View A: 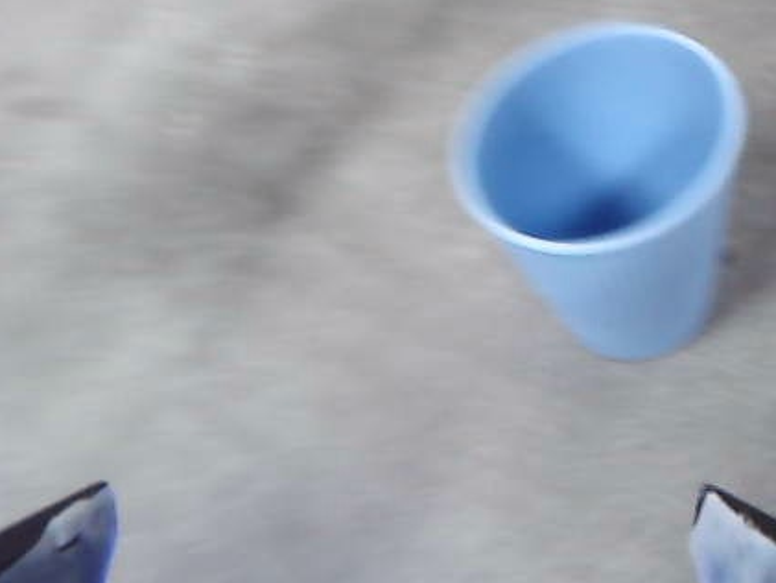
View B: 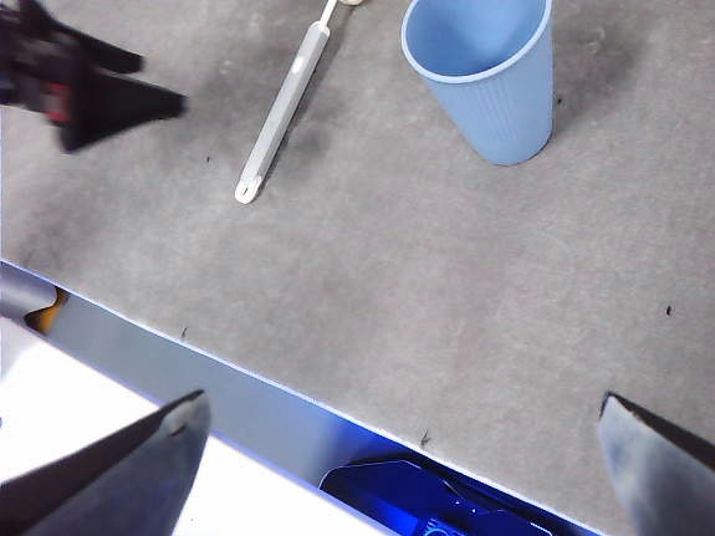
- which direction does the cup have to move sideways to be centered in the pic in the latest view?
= left
